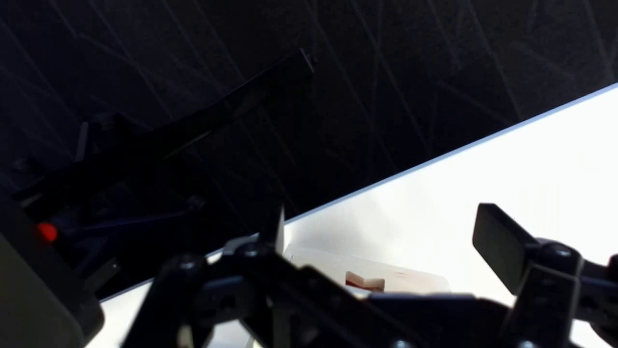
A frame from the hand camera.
Input: How far away from the viewer does the lid near [410, 276] sit?
A) 7 cm
B) 3 cm
C) 14 cm
D) 30 cm
Output: D
Input: Compute the depth of the spot at pixel [167, 73] in camera coordinates.
A) 473 cm
B) 50 cm
C) 106 cm
D) 224 cm
Output: C
Input: In this picture, how far from the camera is the spot at pixel [593, 171]?
A) 25 cm
B) 16 cm
Output: A
